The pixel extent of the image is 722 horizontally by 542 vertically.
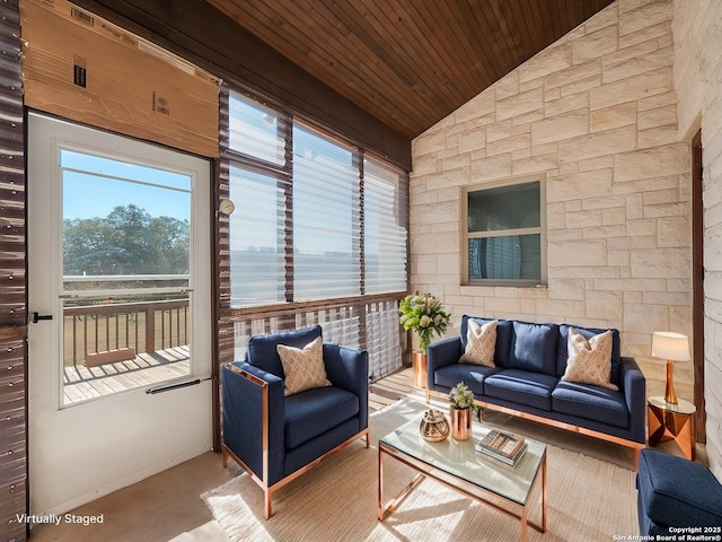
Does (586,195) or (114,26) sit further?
(586,195)

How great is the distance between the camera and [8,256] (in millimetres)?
1662

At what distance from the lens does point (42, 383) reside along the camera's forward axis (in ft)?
5.99

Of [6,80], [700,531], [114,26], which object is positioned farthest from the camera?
[114,26]

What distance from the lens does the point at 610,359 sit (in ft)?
8.88

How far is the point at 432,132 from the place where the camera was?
441 centimetres

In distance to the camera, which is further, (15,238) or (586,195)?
(586,195)

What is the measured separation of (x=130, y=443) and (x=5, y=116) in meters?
1.97

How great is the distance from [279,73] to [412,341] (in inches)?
141

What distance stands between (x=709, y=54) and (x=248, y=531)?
3918 millimetres

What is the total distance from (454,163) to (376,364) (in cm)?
274

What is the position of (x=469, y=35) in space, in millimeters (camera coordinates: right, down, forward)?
(1032, -2229, 3113)

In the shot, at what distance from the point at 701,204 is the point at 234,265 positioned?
3816 mm

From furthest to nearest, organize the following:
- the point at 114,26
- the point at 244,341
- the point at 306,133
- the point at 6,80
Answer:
the point at 306,133 → the point at 244,341 → the point at 114,26 → the point at 6,80

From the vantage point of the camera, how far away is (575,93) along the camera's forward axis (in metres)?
3.39

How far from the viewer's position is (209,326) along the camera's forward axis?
253 centimetres

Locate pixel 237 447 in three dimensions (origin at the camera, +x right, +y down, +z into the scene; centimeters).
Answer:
(-82, 117, 218)

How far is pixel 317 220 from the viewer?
3361mm

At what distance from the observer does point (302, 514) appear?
189 cm

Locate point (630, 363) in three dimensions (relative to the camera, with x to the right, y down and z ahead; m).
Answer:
(2.19, 0.75, 2.67)

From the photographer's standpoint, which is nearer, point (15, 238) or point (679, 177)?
point (15, 238)

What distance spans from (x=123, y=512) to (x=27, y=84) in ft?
7.88

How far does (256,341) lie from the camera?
2459 millimetres
